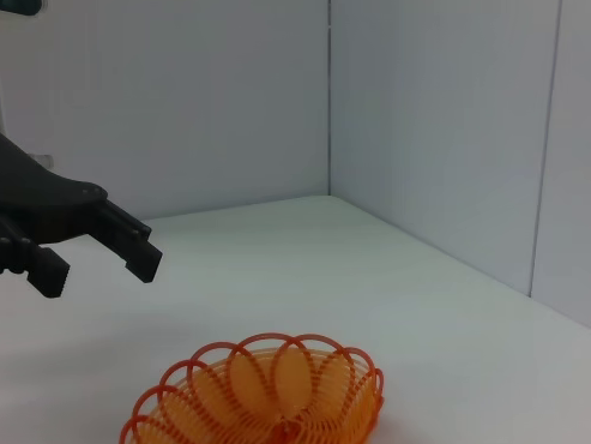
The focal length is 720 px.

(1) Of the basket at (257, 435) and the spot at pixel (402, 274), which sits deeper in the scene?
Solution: the spot at pixel (402, 274)
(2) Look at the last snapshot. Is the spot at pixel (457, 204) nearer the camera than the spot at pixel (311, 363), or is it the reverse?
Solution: the spot at pixel (311, 363)
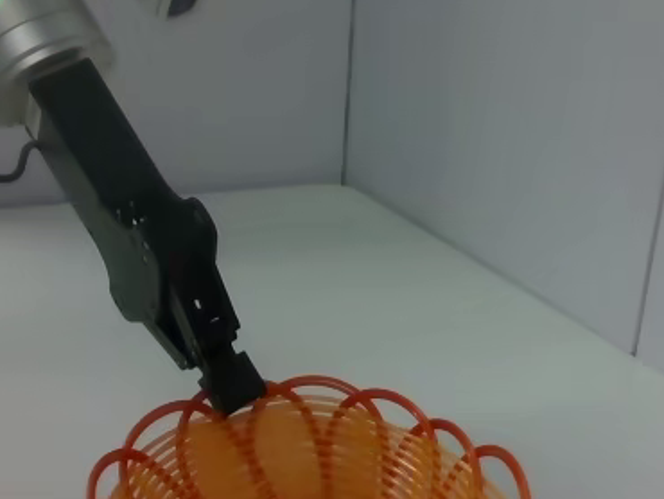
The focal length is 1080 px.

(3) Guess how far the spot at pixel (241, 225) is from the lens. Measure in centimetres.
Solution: ~83.5 cm
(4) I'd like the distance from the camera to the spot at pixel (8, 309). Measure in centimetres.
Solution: ~65.8 cm
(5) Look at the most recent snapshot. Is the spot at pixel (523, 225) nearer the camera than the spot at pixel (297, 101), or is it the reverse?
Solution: the spot at pixel (523, 225)
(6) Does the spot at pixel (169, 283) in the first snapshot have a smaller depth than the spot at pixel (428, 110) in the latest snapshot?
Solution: yes
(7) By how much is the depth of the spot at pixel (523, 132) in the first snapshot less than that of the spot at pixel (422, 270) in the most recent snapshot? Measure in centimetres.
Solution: 14.2 cm
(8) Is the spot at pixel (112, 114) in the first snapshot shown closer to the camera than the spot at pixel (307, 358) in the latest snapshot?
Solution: no
